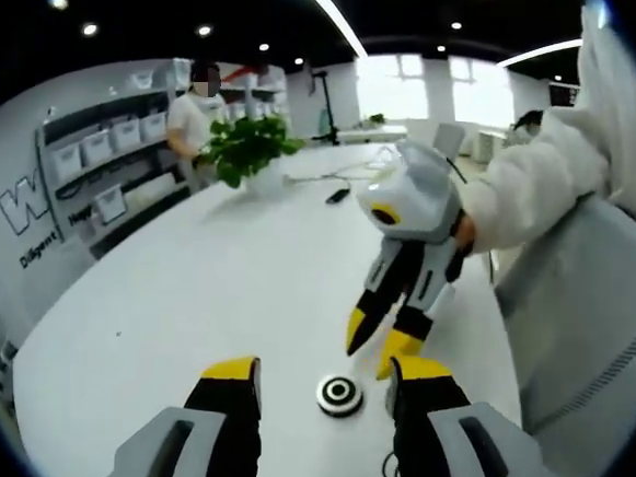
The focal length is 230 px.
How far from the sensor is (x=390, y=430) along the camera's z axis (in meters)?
0.145

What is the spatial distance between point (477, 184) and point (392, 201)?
0.400ft

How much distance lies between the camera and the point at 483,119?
3.630 meters

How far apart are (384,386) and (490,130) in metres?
5.719

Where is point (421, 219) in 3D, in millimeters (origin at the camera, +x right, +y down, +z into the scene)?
(78, -15, 163)

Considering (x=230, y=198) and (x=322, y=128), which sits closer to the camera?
(x=230, y=198)

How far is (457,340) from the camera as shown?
0.695 feet

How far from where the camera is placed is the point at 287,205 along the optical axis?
0.681m

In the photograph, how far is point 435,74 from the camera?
3607mm

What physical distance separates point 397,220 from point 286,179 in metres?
0.810

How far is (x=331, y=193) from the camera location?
721 millimetres

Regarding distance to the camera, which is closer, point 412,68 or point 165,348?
point 165,348

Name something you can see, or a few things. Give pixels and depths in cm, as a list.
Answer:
- potted plant [247,148]: 66.5 cm

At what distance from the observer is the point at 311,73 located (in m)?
1.890

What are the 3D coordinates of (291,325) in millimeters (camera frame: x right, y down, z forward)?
(-34, 111, 281)

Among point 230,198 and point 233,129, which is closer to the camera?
point 233,129

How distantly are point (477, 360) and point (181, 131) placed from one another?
1.648 metres

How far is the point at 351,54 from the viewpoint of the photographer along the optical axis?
393.0 centimetres
